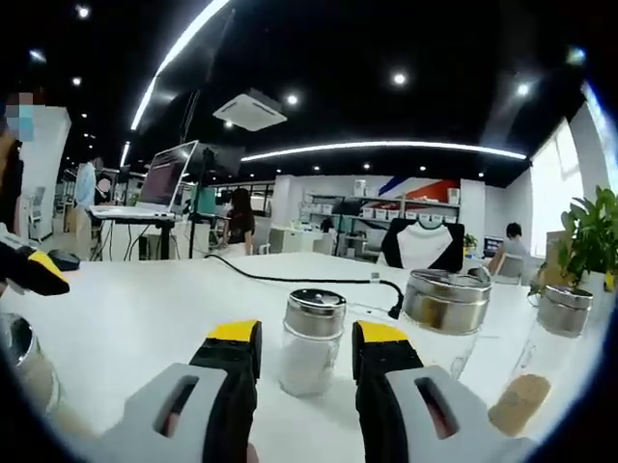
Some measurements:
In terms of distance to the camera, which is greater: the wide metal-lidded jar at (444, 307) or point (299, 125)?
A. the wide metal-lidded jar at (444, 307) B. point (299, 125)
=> B. point (299, 125)
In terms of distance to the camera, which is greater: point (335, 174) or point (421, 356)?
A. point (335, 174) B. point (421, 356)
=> A. point (335, 174)
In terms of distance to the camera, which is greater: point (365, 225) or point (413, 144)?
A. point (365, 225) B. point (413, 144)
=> A. point (365, 225)
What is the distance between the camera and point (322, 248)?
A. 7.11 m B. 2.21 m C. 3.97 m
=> C. 3.97 m
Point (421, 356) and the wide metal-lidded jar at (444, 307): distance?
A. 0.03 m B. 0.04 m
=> A. 0.03 m
